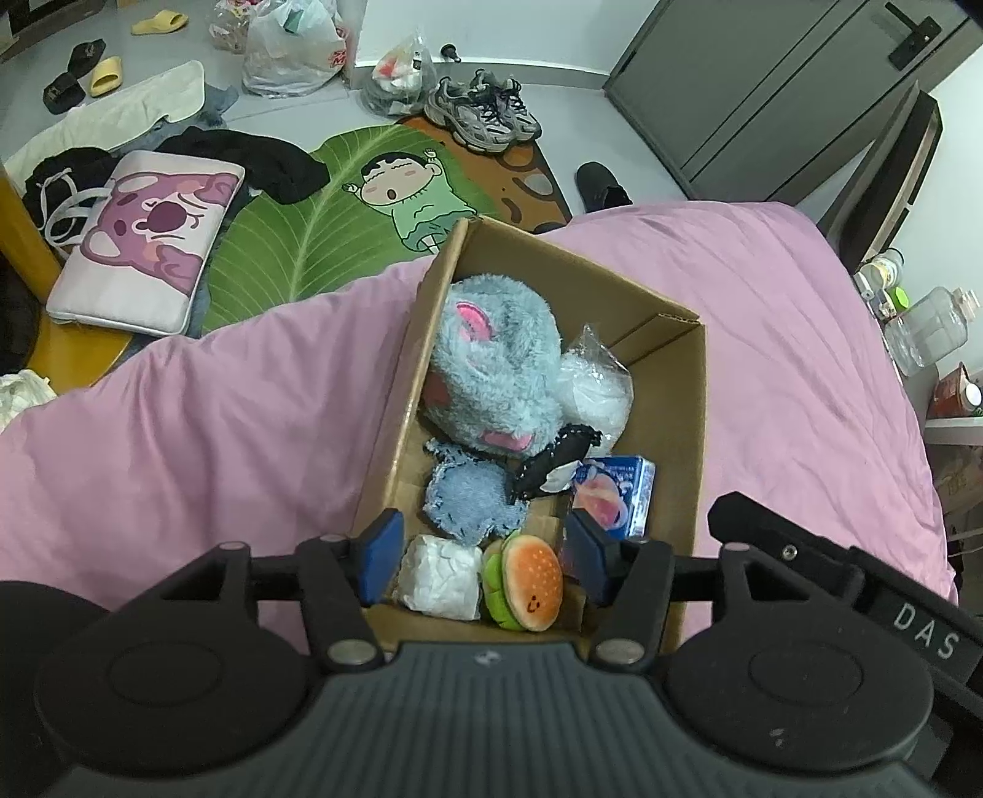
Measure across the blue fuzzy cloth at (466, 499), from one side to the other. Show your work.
Real span ≈ 4.8 cm
Opposite edges: (450, 538), (485, 458)
Span in pixels = √((485 − 450)² + (538 − 458)²) = 87 px
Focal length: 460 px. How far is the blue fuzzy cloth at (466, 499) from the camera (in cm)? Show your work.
Distance = focal length × real span ÷ span in pixels = 460 × 4.8 ÷ 87 = 25.4 cm
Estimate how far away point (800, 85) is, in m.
0.743
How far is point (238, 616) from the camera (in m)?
0.062
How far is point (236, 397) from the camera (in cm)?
22.9
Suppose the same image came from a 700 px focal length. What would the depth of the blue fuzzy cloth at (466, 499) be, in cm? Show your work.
Distance = focal length × real span ÷ span in pixels = 700 × 4.8 ÷ 87 = 38.6 cm
